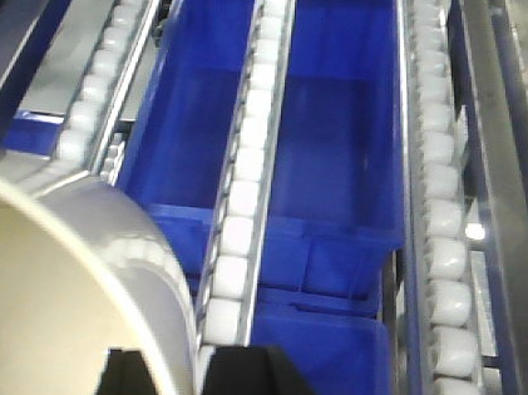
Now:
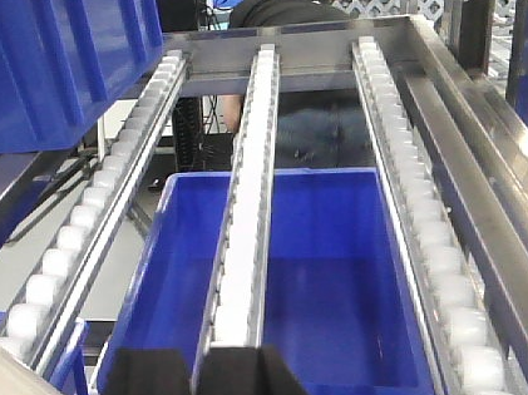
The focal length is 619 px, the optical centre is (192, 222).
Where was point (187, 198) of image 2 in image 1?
[198, 6]
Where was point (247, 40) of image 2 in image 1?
out of view
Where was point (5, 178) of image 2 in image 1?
[26, 9]
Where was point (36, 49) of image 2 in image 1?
out of view
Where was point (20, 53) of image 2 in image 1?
out of view
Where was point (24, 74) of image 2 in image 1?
out of view
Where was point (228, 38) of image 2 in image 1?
out of view
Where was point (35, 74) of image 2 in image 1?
out of view
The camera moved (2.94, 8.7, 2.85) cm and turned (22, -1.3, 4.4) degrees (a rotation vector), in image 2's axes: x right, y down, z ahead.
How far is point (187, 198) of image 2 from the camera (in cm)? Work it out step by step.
Same point in image 1: (198, 6)
Lens distortion: small
Corrected for the turn = (198, 6) rotated by (-22, 1.3, -4.4) degrees = (205, 251)
Shift in y = 251 - 198 = 53 px
Pixels from centre = 251 - 222 = 29 px
Depth = (focal length * move down - pixels from centre * move ahead) / shift = (619 * 8.7 - 29 * 2.85) / 53 = (5385.3 - 82.65) / 53 = 5302.65 / 53 = 100.0 cm
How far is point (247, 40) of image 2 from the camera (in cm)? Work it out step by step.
Same point in image 1: out of view, so can't triangulate
Estimated depth: about 93.9 cm
